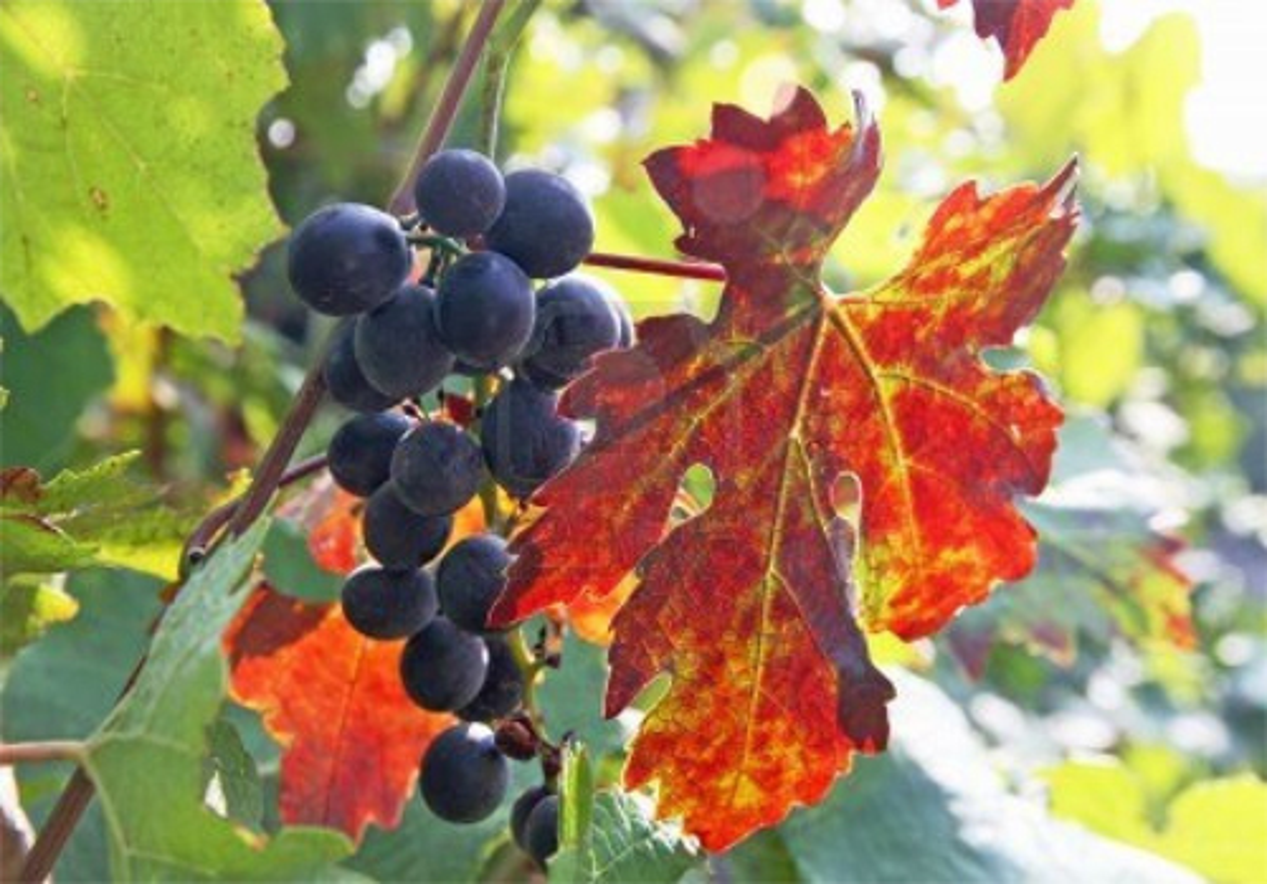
Looking at this photo, what's the depth of the single grape located at (x=348, y=259)?
15.9 inches.
Give me the direct distance from the single grape located at (x=348, y=259) to the red autumn leaf located at (x=791, y=464).
2.8 inches.
Could you estimate how much farther the surface at (x=102, y=647) is from the camera than the red autumn leaf located at (x=791, y=464)?
7.7 inches.
Of the grape cluster and the green grape leaf in background located at (x=178, y=751), which one is farther from the camera?
The grape cluster.
What's the depth of the grape stem located at (x=657, y=267) in this frame?
17.1 inches.
Is the surface at (x=862, y=388) in excess of 26 inches from the lens? (Y/N)
N.
